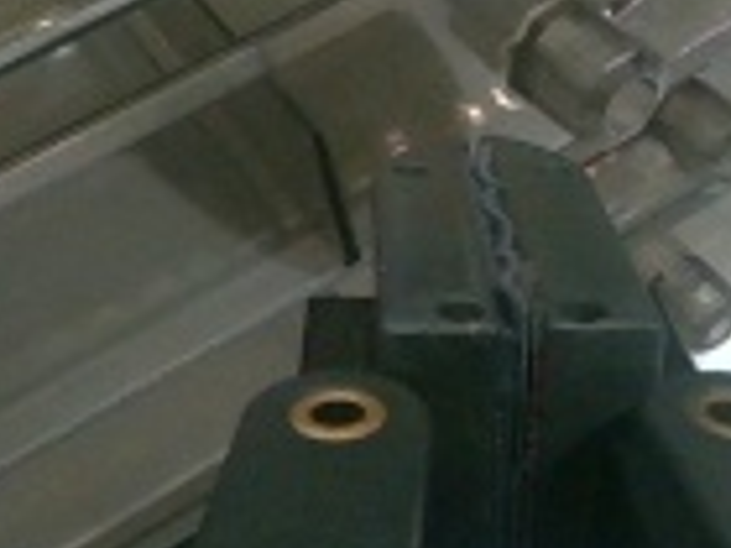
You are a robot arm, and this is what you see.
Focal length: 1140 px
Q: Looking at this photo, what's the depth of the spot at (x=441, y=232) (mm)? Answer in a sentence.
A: The estimated depth of the spot at (x=441, y=232) from the camera is 89 millimetres.
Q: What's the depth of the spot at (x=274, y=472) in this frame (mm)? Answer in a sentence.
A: The estimated depth of the spot at (x=274, y=472) from the camera is 68 millimetres.
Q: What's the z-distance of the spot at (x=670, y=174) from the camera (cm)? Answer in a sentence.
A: The spot at (x=670, y=174) is at a depth of 13.5 centimetres.
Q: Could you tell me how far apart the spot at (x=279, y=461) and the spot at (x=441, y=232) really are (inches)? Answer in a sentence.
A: The vector from the spot at (x=279, y=461) to the spot at (x=441, y=232) has a length of 1.1 inches.
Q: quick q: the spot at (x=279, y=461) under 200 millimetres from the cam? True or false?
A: True
